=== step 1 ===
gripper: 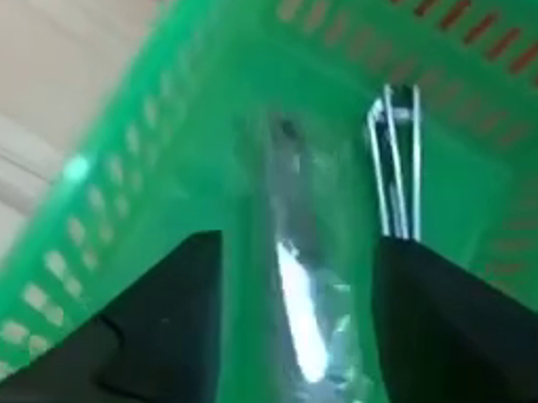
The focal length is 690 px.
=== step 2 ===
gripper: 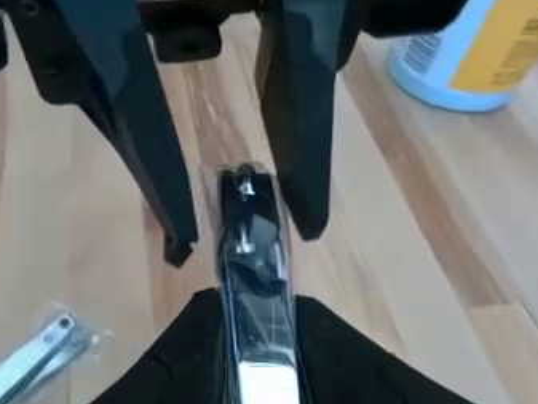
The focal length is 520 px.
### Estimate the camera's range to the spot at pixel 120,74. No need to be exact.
4 inches

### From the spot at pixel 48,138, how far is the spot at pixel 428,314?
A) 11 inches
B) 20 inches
A

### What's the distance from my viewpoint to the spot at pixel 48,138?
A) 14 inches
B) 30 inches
A

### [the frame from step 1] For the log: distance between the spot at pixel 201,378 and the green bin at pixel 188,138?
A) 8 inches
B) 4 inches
B

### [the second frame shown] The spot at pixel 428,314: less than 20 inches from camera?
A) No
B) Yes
B

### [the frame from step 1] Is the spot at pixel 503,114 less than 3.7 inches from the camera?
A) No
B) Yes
A

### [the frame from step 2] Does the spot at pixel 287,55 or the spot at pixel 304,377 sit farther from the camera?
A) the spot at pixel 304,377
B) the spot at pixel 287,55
B

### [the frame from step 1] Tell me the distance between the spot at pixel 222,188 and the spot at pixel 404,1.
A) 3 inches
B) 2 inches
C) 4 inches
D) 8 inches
A

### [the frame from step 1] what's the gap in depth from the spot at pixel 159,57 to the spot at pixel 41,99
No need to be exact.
2 inches

